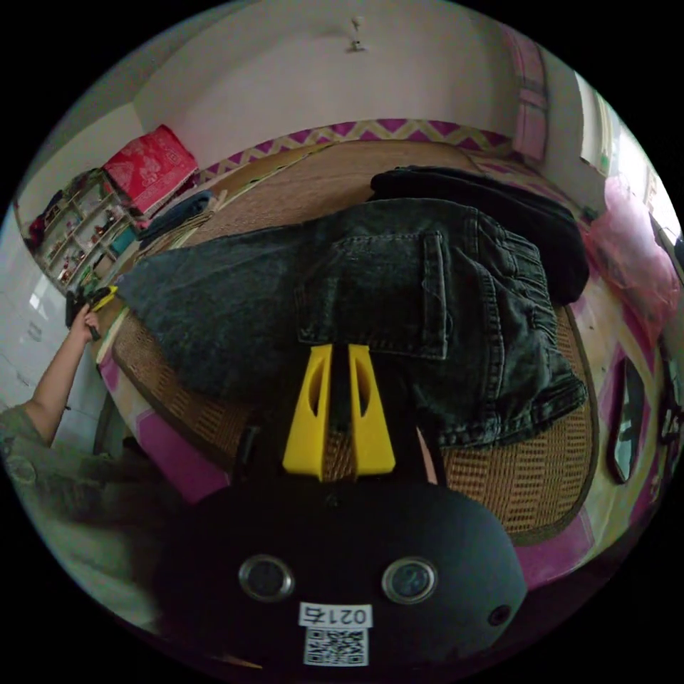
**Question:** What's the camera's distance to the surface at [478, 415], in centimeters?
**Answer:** I'd say 15.0cm.

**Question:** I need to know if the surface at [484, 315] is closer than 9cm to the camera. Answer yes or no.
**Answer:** no

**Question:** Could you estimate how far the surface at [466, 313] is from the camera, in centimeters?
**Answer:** About 18.2cm.

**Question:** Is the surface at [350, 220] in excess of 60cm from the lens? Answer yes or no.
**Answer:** no

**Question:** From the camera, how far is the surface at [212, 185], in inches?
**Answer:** That's 45.2in.

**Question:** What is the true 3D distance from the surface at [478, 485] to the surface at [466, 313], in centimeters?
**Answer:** It comes to 17.1cm.

